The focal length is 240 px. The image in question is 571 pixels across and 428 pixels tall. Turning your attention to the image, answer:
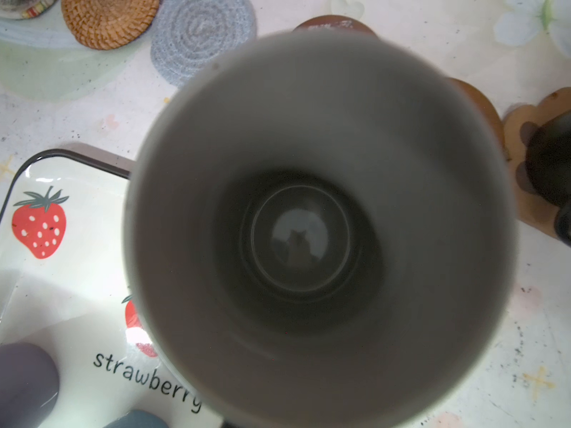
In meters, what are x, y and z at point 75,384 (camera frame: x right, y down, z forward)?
(-0.195, 0.148, 0.209)

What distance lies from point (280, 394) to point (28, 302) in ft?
0.95

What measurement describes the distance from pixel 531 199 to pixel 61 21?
48.7 cm

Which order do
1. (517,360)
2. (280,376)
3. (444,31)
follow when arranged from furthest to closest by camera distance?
1. (444,31)
2. (517,360)
3. (280,376)

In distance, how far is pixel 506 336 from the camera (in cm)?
21.1

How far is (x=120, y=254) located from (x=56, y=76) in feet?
0.62

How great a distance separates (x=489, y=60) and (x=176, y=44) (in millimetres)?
301

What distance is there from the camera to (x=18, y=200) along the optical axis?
0.718 ft

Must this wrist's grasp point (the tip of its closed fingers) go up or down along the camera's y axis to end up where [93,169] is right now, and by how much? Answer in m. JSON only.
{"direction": "up", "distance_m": 0.093}

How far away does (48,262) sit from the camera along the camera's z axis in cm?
22.3

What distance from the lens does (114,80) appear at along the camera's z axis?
0.25 m

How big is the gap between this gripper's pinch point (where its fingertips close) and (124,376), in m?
0.20

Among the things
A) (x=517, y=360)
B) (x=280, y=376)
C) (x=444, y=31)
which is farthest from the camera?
(x=444, y=31)

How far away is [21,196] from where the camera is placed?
0.22 meters

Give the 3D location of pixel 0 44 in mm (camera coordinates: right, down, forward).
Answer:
(-301, -169, 255)

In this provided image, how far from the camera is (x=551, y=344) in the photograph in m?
0.21

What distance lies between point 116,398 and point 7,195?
0.20 meters

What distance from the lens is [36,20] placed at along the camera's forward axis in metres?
0.26

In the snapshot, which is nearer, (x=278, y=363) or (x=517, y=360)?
(x=278, y=363)

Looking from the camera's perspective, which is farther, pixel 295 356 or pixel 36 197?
pixel 36 197

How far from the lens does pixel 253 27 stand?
0.799 feet

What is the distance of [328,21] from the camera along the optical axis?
0.24 metres

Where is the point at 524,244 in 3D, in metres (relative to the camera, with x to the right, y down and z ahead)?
(0.213, 0.026, 0.220)

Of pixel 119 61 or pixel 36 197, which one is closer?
pixel 36 197

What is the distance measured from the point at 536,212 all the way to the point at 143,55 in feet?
1.30

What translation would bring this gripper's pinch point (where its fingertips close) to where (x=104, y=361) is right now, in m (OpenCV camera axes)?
(-0.165, 0.073, 0.120)

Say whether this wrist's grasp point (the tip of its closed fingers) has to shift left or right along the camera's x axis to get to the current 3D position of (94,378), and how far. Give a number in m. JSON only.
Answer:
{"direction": "left", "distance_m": 0.173}
